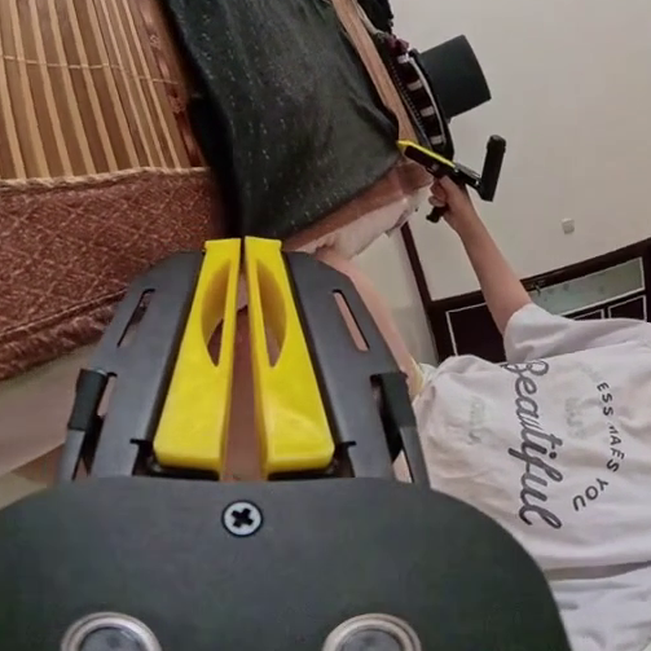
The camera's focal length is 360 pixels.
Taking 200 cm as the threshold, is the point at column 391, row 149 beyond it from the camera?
no
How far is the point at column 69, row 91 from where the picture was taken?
15.7 cm
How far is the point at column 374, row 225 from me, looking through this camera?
78.3 cm
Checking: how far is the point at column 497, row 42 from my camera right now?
262.3 cm
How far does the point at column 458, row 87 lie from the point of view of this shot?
248.4 cm
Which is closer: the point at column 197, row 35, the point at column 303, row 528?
the point at column 303, row 528
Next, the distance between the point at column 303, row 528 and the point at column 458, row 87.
328.0 cm
